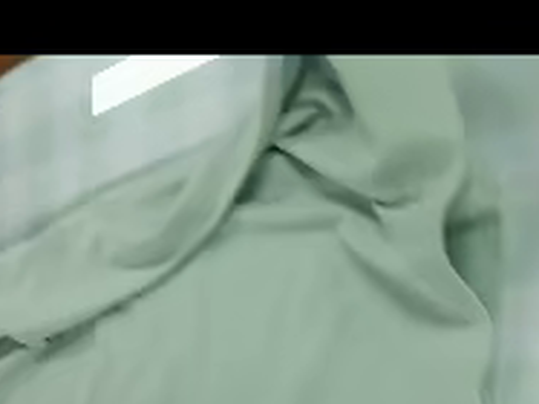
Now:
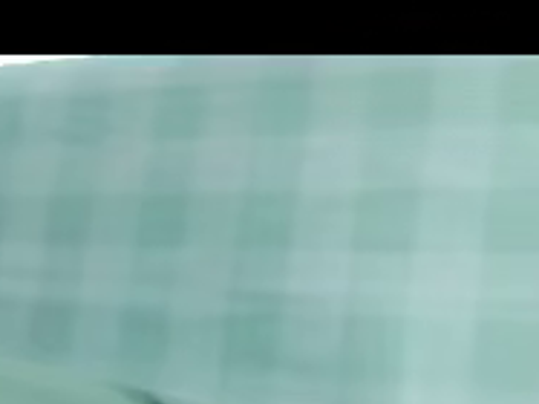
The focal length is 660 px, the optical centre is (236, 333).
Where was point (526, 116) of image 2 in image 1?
out of view
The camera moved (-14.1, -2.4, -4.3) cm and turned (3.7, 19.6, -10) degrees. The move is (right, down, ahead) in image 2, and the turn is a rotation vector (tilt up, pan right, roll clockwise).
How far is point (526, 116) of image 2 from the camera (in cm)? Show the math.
In image 1: out of view, so can't triangulate
Depth ~ 39.7 cm
